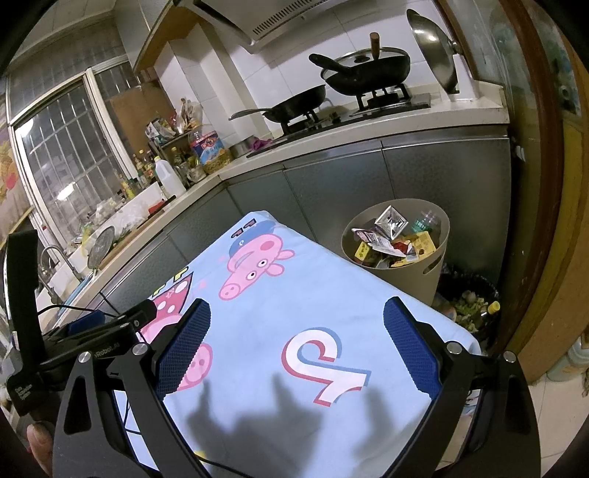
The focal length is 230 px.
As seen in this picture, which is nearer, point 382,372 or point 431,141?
point 382,372

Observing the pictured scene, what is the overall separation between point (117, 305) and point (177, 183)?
2.238ft

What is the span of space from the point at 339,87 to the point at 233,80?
863 millimetres

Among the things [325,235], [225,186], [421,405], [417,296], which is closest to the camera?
[421,405]

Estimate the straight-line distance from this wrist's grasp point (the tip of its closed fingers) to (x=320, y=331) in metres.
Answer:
0.160

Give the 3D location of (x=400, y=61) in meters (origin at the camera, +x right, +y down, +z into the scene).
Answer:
(0.316, -0.544, 0.471)

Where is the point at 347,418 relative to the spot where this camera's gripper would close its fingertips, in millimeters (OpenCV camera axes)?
(49, 140, 39)

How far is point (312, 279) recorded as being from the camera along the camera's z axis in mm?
340

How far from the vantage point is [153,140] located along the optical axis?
3.594 feet

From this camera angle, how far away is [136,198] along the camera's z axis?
1.119 meters

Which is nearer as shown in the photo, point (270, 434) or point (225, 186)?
point (270, 434)

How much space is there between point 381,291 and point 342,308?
5.5 cm

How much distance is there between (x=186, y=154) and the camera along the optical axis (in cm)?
125.8

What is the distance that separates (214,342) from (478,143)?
702mm

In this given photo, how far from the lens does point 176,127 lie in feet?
3.817

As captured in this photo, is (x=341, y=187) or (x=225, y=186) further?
(x=225, y=186)

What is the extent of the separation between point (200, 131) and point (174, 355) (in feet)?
4.414

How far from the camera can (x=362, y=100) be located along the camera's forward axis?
2.399 ft

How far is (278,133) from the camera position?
4.254 feet

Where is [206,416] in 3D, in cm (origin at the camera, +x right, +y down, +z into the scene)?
(-11.8, 23.1, 21.3)

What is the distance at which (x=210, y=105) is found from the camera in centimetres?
119.3

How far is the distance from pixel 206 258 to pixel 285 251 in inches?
9.96

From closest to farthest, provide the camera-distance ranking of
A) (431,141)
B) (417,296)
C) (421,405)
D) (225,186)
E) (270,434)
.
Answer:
(421,405) → (270,434) → (417,296) → (431,141) → (225,186)

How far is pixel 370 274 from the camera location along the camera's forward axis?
0.294m

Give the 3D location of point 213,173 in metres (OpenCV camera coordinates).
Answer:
(-0.454, -0.366, 1.153)

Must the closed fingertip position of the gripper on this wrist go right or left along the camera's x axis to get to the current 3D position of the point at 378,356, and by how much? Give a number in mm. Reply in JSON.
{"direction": "right", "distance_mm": 87}

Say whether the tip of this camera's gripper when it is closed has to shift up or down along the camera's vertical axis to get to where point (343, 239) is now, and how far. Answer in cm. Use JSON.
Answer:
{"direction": "up", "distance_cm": 3.7}
